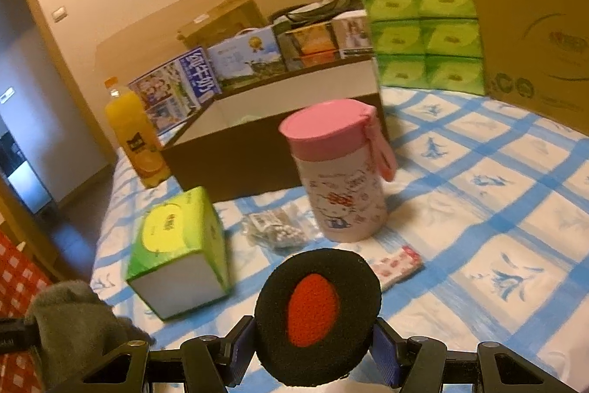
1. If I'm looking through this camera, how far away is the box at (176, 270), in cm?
31.6
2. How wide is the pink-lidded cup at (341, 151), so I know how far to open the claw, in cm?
9.9
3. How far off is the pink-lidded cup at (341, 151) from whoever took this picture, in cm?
29.5
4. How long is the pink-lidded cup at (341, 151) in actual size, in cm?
15.5
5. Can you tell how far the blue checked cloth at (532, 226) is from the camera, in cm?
29.6
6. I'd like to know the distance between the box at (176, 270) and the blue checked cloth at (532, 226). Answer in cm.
38.2
